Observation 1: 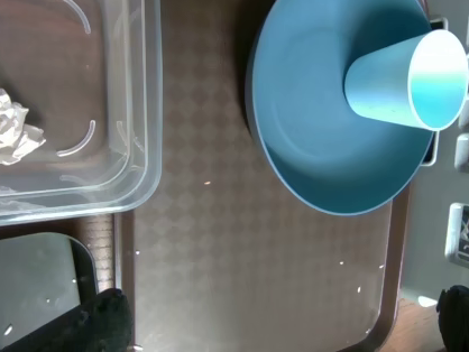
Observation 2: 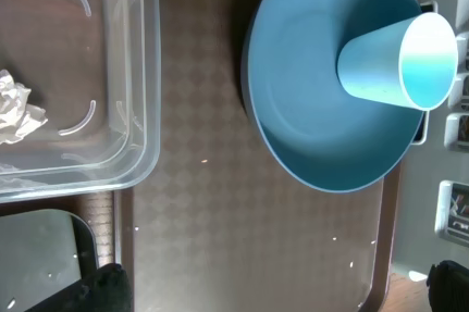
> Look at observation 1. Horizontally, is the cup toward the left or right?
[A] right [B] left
A
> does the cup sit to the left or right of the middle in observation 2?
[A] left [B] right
B
